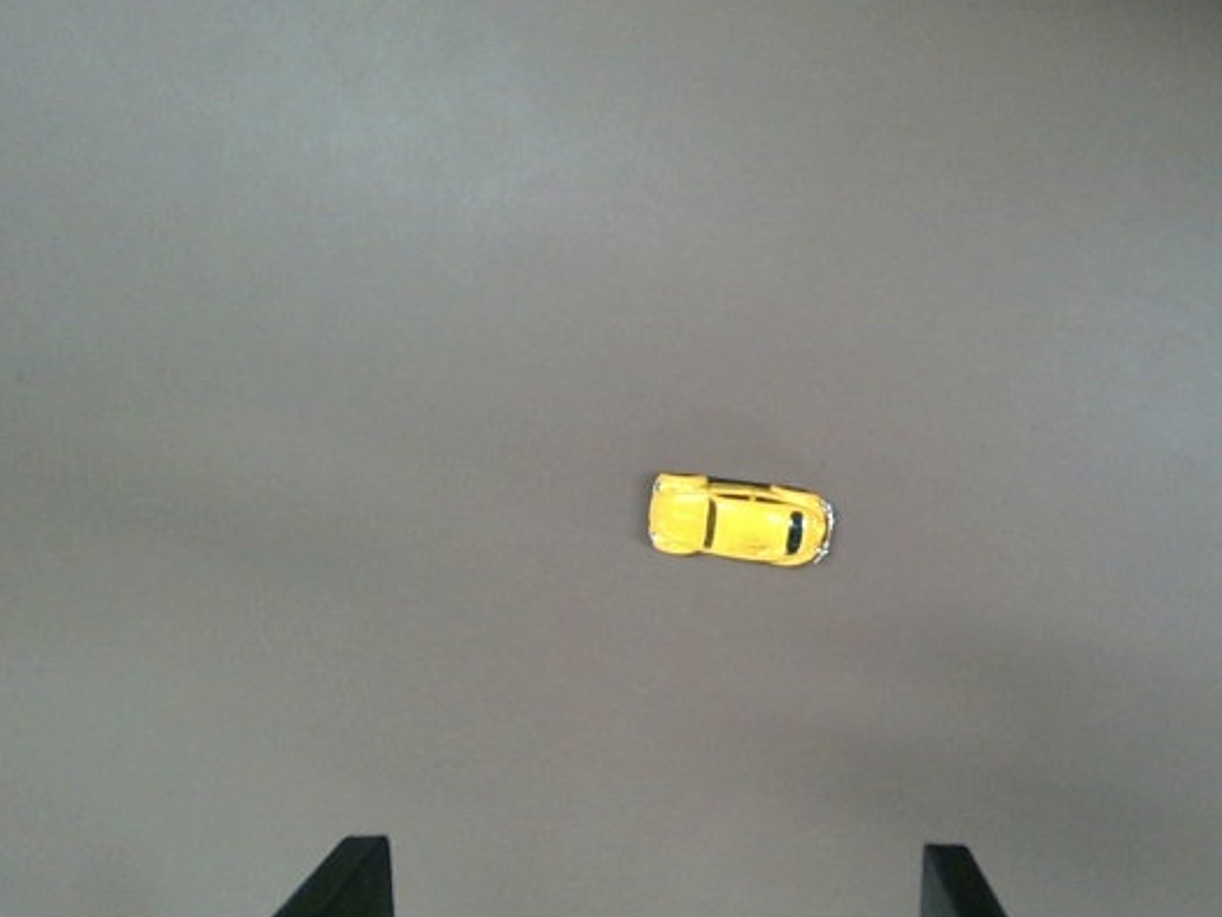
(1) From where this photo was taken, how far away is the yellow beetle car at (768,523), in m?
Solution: Approximately 0.520 metres
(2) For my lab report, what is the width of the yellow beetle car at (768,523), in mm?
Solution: Approximately 43 millimetres
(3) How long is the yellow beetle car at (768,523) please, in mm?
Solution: Approximately 109 millimetres
